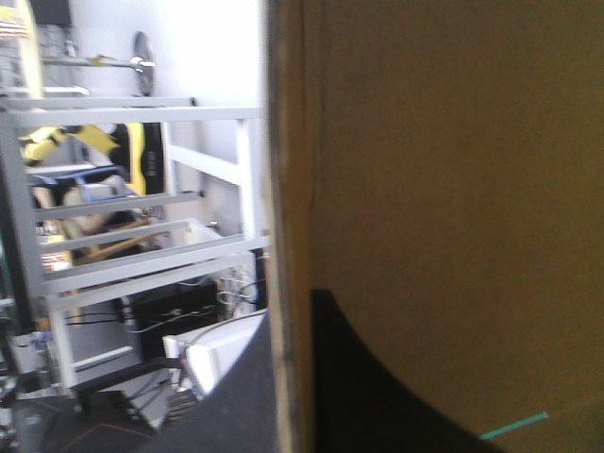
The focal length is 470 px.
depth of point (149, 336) 2684 mm.
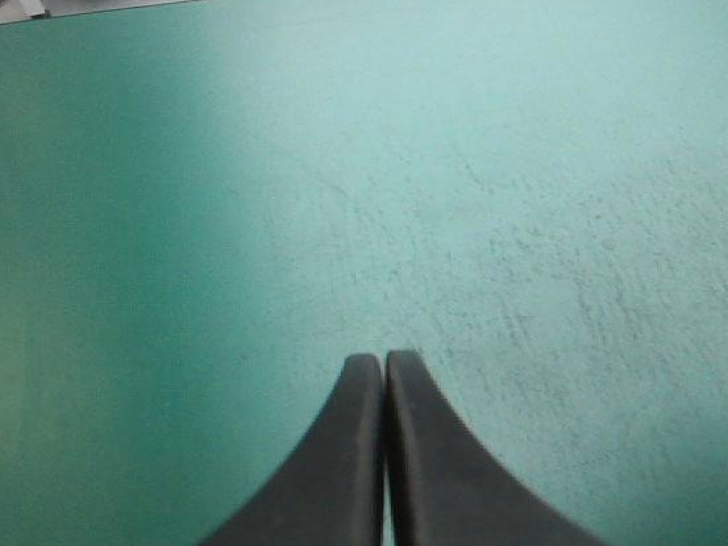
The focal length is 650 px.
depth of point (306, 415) 373 mm.
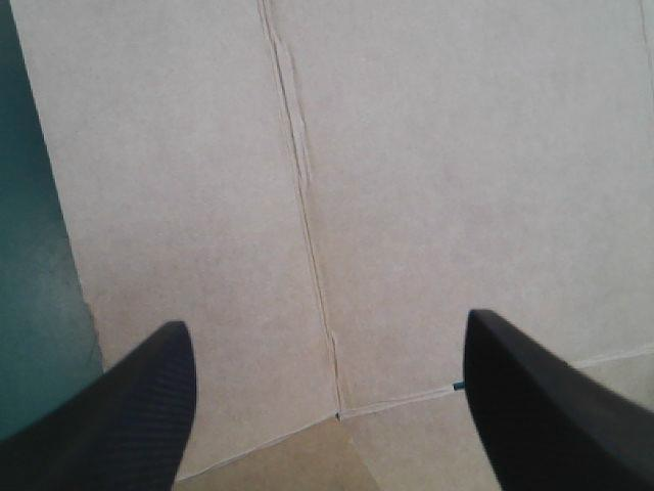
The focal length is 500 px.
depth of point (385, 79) 240 mm.
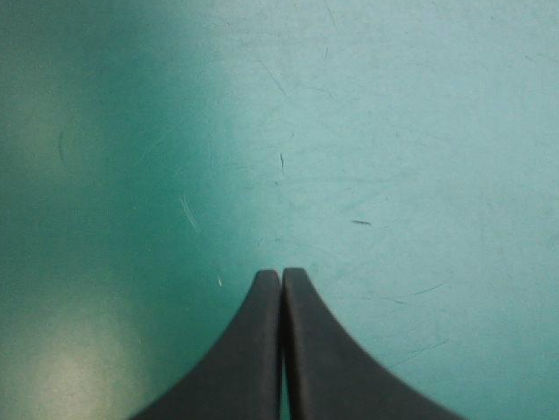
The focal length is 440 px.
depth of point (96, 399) 193 mm.
